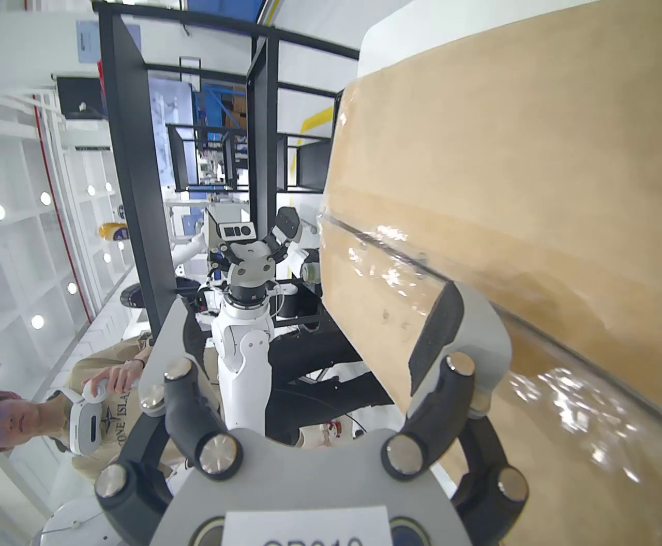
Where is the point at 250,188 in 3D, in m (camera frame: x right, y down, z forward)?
(-0.259, -0.275, 0.816)

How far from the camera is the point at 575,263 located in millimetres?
96

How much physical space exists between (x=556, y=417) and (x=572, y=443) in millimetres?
11

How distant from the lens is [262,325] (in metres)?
0.435

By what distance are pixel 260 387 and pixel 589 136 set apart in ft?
1.619

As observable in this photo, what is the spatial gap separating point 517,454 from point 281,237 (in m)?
0.333

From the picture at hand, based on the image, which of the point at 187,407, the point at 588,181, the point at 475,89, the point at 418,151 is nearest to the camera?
the point at 187,407

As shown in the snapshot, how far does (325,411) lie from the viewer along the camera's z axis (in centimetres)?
87.0

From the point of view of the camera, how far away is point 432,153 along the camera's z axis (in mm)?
151

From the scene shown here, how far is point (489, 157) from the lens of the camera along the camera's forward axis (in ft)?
0.396

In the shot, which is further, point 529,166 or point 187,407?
point 529,166

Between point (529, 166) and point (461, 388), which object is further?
point (529, 166)

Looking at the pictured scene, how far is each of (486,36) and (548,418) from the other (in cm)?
18.0

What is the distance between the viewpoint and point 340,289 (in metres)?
0.274

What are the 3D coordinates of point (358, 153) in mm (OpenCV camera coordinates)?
(26, -108, 223)

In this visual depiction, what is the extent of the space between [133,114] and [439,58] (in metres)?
0.694

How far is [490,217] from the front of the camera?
124 millimetres

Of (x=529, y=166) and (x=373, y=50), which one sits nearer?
(x=529, y=166)

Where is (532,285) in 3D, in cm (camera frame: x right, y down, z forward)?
(9.2, 0.6, 11.0)

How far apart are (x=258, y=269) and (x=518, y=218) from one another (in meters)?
0.318

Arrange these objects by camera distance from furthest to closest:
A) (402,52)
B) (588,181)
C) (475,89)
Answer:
1. (402,52)
2. (475,89)
3. (588,181)

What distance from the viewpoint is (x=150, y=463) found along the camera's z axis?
0.211ft

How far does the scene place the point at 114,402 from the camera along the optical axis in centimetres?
72.4
